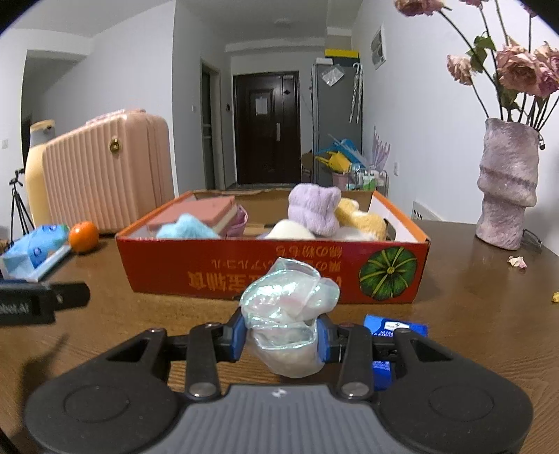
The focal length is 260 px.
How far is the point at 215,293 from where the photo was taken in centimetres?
26.4

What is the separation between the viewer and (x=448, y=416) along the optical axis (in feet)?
0.130

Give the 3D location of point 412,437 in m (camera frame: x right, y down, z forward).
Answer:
(0.026, 0.036, 0.037)

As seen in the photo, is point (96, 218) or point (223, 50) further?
point (223, 50)

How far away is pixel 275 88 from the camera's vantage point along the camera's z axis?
3998 millimetres

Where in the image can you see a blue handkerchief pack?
[393, 325]

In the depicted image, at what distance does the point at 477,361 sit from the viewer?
0.537ft

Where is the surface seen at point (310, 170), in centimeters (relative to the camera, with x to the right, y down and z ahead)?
(49.3, -135.0, 416.5)

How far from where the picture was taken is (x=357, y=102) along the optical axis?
2.479 m

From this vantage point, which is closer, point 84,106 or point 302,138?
point 84,106

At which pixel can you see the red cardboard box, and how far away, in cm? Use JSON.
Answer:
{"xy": [210, 265], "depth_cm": 24.8}

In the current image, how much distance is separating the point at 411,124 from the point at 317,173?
5.479ft

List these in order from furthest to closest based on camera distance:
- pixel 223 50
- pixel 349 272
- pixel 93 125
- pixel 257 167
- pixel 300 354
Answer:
pixel 257 167, pixel 223 50, pixel 93 125, pixel 349 272, pixel 300 354

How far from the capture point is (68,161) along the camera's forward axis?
1.244 ft

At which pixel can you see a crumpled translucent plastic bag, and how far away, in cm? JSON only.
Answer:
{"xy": [290, 300], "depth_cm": 12.5}

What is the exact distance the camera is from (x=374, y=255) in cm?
22.8

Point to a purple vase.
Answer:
(507, 185)

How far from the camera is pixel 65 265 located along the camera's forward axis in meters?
0.342

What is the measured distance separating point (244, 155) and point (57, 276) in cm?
468.3

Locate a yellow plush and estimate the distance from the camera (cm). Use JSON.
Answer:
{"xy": [360, 217], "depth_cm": 32.1}

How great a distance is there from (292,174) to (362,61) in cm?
268.2

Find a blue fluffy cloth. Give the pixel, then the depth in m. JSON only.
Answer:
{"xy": [185, 227], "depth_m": 0.241}

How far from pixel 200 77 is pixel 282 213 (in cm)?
340.0
